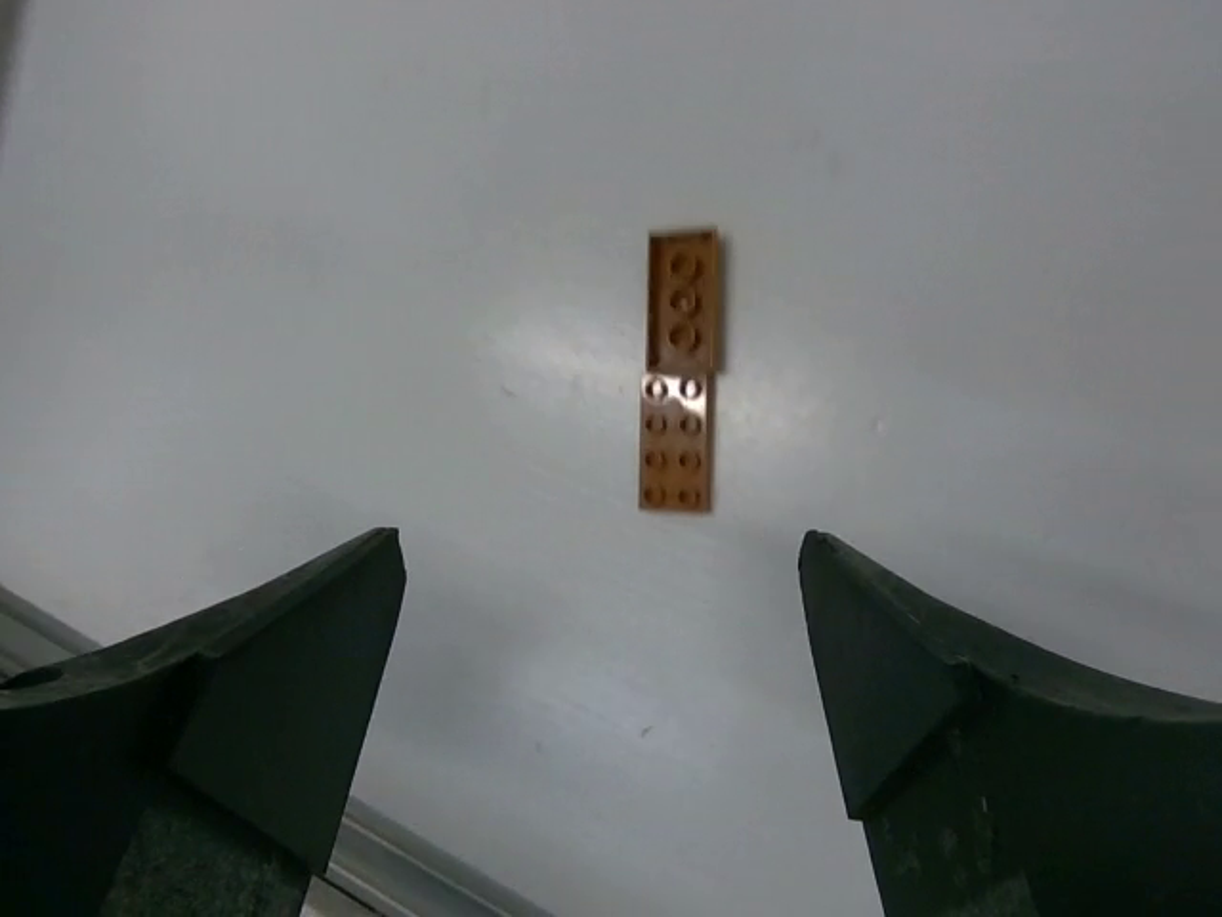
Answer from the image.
i need the depth for the brown lego near (x=676, y=402)
A rough figure will do. Reply in plain English. Answer: The z-distance from the camera to the brown lego near (x=676, y=402) is 0.34 meters.
How wide do my fingers need to spread to hold the brown lego near (x=676, y=402)? A rough figure will do. Reply in plain English. Answer: Width-wise, the brown lego near (x=676, y=402) comes in at 0.03 meters.
The brown lego near (x=676, y=402), length end to end? A rough figure will do. Reply in plain English. Answer: The maximum extent of the brown lego near (x=676, y=402) is roughly 0.06 meters.
